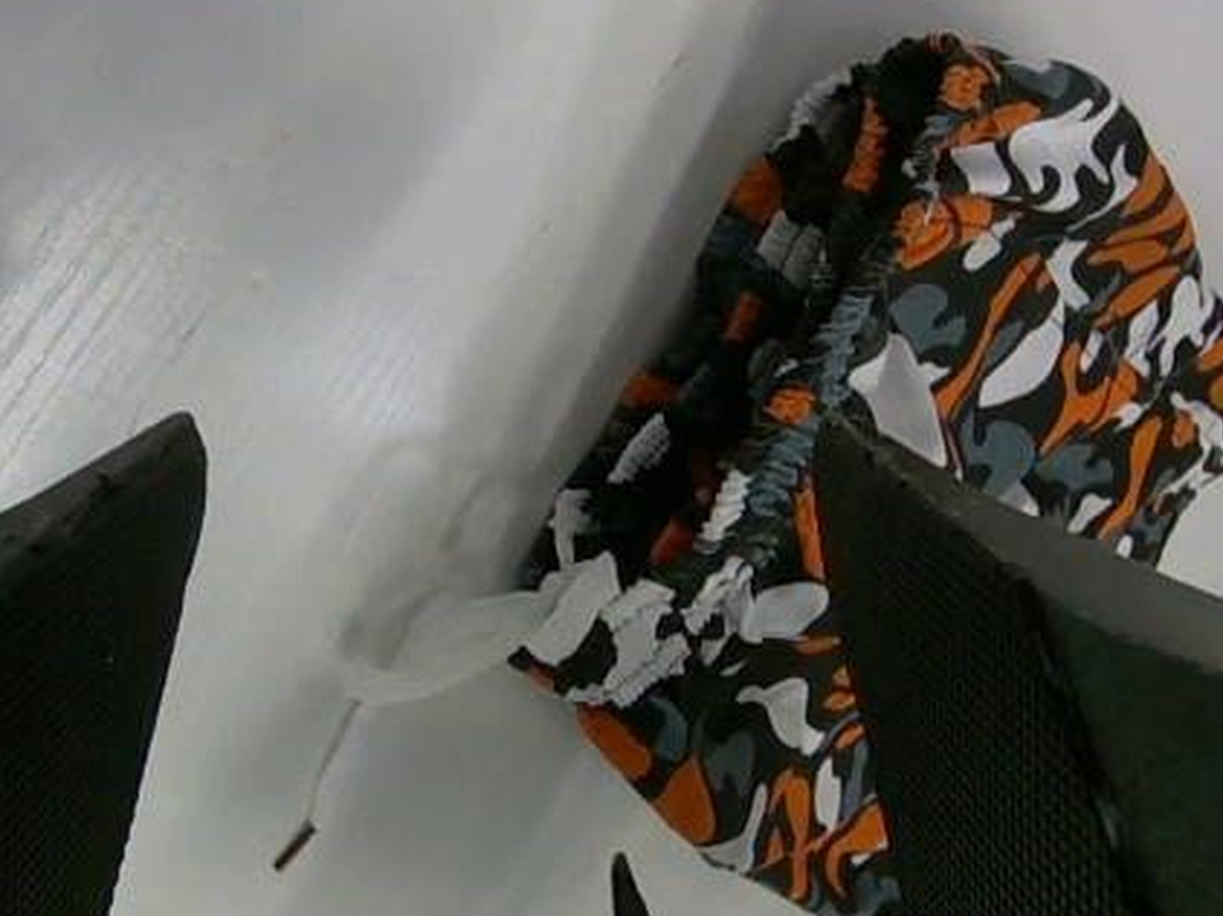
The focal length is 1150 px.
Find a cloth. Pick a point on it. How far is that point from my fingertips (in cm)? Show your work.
Where the fingertips would meet: at (500, 429), depth ≈ 14.9 cm
Cloth: at (954, 262), depth ≈ 30.6 cm
Forward = object depth - fingertip depth = 30.6 - 14.9 = 15.7 cm
Right of the fingertips ≈ 11.9 cm
Down from the fingertips ≈ -2.6 cm
Distance = sqrt(forward^2 + right^2 + down^2) = sqrt(15.7^2 + 11.9^2 + (-2.6)^2) = 19.9 cm
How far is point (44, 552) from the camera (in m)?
0.098
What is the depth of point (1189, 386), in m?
0.493
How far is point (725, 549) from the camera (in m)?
0.236
